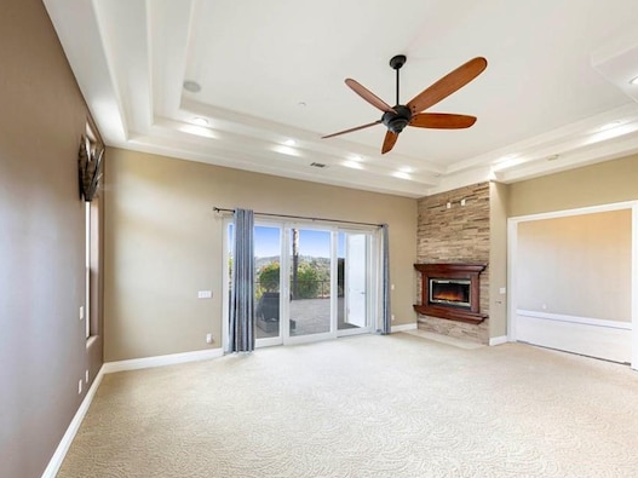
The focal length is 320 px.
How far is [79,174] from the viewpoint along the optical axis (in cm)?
301

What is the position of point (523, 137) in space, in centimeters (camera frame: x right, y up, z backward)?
(314, 156, -508)

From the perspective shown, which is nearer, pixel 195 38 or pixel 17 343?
pixel 17 343

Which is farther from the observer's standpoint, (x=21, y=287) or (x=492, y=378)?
(x=492, y=378)

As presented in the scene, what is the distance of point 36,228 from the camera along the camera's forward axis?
2039 mm

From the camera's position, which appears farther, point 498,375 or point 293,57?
point 498,375

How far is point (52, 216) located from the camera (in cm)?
232

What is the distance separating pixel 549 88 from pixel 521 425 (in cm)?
354

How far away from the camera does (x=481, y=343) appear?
19.9ft

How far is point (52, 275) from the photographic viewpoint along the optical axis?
2317mm

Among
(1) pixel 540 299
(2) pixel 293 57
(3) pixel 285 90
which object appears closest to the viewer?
(2) pixel 293 57

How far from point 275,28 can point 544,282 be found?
31.4ft

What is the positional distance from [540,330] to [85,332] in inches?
334

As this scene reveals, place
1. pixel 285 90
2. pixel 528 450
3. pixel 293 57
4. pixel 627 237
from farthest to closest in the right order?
pixel 627 237 → pixel 285 90 → pixel 293 57 → pixel 528 450

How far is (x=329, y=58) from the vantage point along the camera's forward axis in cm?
316

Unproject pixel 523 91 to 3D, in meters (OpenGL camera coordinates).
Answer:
(2.30, 1.66, -3.73)

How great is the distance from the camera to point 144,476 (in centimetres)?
225

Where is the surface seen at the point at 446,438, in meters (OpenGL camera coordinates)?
(1.10, -1.74, -2.80)

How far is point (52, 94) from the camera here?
2325mm

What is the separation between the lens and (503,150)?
5547 millimetres

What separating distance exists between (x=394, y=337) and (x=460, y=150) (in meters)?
3.76

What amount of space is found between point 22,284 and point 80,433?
1742 mm

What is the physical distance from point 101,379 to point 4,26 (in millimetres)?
3879
